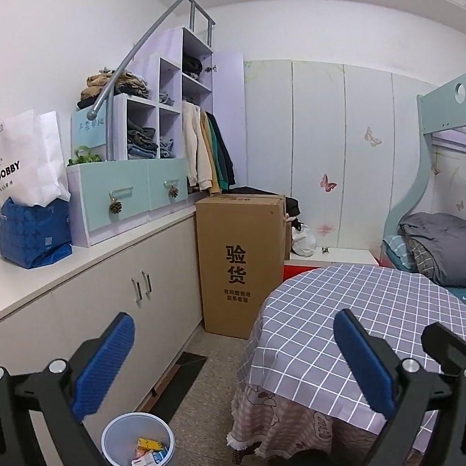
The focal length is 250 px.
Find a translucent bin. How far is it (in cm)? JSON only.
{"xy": [138, 446], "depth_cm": 64.8}
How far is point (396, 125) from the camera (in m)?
1.390
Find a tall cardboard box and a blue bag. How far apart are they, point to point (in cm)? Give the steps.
Tall cardboard box: at (241, 264), depth ≈ 130.6 cm
Blue bag: at (33, 232), depth ≈ 58.1 cm
Offset across the image ≈ 67.0 cm
Depth offset = 130.6 − 58.1 = 72.5 cm
Straight-line distance = √(offset across the image² + depth offset²) = √(67.0² + 72.5²) = 98.7 cm
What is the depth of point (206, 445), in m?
0.758
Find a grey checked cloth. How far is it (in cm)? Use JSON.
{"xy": [372, 321], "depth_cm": 45.6}
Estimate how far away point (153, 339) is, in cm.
100.3
